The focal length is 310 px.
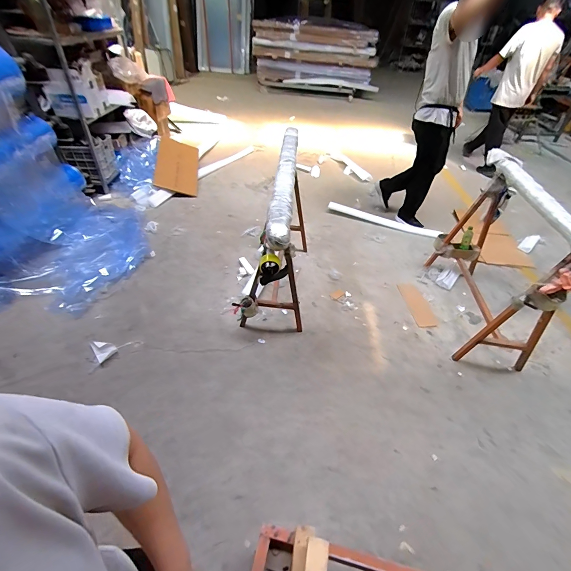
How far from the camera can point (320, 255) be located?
8.161ft

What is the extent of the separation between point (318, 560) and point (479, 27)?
2.67m

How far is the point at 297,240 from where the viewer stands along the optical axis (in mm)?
2441

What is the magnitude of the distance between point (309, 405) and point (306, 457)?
9.78 inches

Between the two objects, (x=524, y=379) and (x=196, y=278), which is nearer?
(x=524, y=379)

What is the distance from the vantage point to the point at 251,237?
2606 millimetres

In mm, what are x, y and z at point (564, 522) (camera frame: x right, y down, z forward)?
(1130, 958, 1252)

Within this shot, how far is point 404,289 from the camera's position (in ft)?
7.26

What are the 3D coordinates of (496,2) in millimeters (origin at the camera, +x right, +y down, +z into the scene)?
(1162, -1561, 1708)

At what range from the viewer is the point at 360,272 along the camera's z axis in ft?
7.65

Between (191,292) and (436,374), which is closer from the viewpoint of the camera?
(436,374)

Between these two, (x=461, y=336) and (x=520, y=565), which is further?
(x=461, y=336)

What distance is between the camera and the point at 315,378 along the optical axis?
1.70m

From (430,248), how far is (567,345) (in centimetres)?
105.4

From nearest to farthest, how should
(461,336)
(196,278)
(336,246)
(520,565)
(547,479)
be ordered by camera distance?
(520,565), (547,479), (461,336), (196,278), (336,246)

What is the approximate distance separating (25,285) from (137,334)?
0.86m

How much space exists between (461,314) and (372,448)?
1156mm

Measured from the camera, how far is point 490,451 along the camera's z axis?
1.43 metres

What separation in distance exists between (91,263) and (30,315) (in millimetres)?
506

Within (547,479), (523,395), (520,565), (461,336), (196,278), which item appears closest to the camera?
(520,565)

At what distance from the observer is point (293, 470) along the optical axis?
1348 millimetres

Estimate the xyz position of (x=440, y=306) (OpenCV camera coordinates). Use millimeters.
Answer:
(1065, 145, 2120)

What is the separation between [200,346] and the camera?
1807 mm
